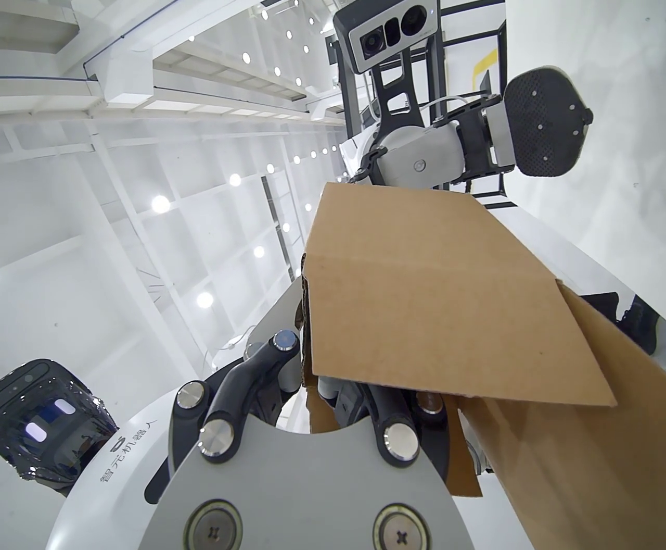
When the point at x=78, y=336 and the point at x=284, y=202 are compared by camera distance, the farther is the point at x=284, y=202.
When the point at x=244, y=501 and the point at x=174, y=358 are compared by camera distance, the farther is the point at x=174, y=358.
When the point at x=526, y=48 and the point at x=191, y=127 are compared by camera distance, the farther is the point at x=191, y=127.
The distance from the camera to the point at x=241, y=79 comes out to 438 cm.
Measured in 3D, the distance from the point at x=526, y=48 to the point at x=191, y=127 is 476 cm.
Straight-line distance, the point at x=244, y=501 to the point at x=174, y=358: 405 cm.
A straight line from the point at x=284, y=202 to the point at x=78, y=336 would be 417 cm long.
